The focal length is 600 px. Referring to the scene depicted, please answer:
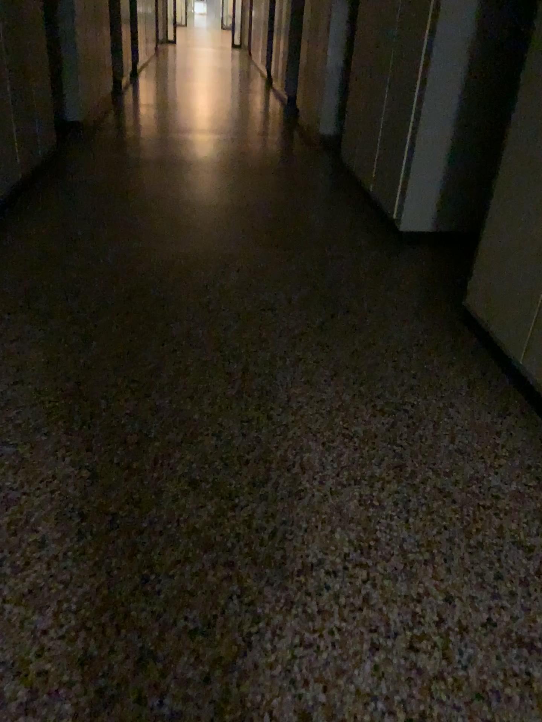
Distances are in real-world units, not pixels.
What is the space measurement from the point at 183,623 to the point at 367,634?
0.46 meters

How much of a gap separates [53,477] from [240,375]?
874 millimetres

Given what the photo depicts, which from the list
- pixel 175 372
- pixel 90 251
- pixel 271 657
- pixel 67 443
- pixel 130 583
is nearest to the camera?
pixel 271 657

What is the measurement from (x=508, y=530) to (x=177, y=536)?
1.00 metres

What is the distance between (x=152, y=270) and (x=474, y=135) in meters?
2.15

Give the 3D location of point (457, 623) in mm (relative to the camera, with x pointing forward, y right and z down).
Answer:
(1543, 481, 694)

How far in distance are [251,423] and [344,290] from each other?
135cm

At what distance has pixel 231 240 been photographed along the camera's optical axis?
394cm

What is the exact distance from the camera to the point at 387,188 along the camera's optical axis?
13.8 feet

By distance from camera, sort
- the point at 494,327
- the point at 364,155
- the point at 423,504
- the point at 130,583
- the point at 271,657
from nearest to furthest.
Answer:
the point at 271,657 → the point at 130,583 → the point at 423,504 → the point at 494,327 → the point at 364,155

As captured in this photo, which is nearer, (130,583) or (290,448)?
(130,583)

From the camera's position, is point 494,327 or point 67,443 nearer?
point 67,443

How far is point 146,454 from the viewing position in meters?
2.05

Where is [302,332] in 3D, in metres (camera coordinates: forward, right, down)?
(2.86, 0.15, -0.10)

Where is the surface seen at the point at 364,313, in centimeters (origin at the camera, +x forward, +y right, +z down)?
(310, 49, -21)

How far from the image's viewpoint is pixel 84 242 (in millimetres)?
3717

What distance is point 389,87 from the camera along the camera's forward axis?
4.12 m

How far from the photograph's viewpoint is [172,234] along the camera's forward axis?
156 inches

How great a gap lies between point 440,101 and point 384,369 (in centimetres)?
193

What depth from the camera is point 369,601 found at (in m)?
1.59

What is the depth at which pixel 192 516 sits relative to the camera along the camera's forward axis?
1.81m

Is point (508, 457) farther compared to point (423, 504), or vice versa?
point (508, 457)

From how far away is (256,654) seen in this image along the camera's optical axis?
4.71ft
